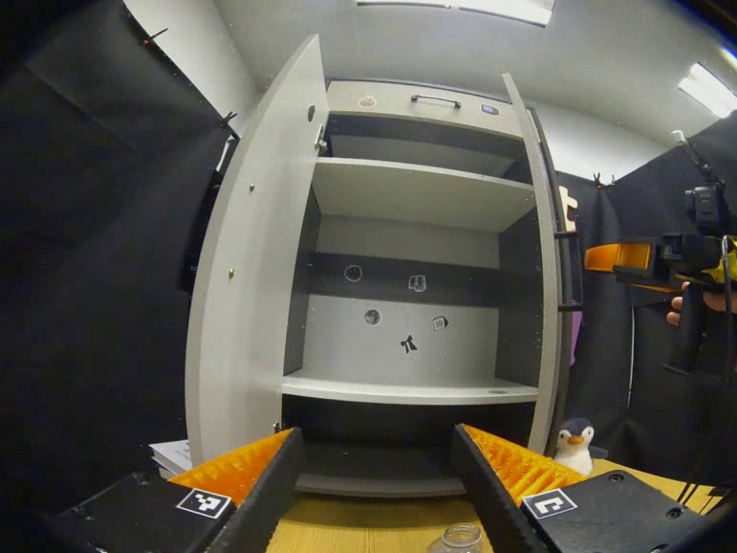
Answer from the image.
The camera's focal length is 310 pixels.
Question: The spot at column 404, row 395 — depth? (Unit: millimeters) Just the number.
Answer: 427

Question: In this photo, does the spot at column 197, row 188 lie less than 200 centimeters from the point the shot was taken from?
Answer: Yes

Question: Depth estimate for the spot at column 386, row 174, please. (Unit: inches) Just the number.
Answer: 21.9

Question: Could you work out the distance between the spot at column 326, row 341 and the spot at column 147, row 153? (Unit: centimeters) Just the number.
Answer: 87.5

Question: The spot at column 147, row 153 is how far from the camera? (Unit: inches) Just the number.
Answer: 28.2

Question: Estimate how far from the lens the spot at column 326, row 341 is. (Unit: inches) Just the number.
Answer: 27.4

